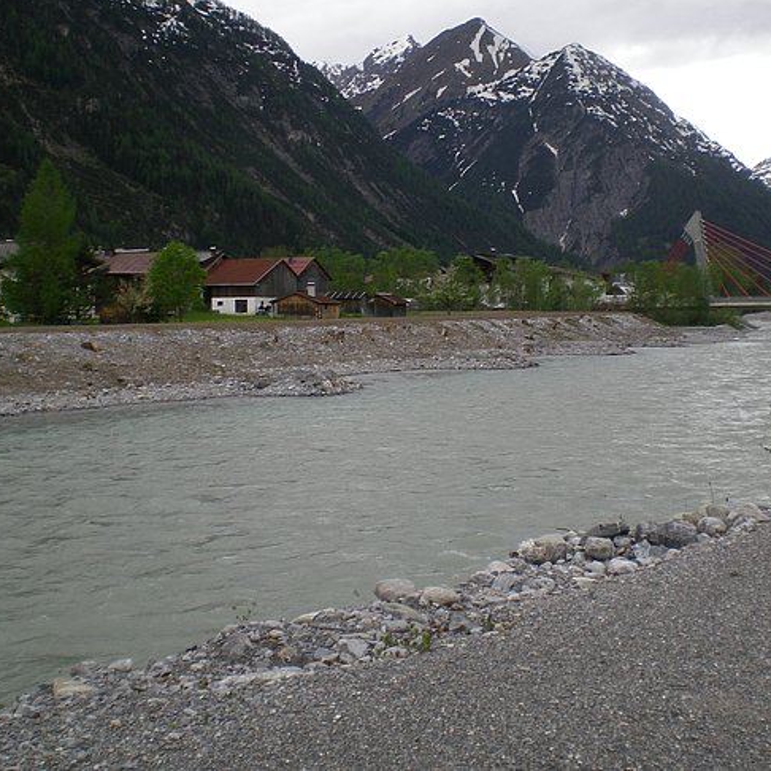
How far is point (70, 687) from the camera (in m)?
6.453
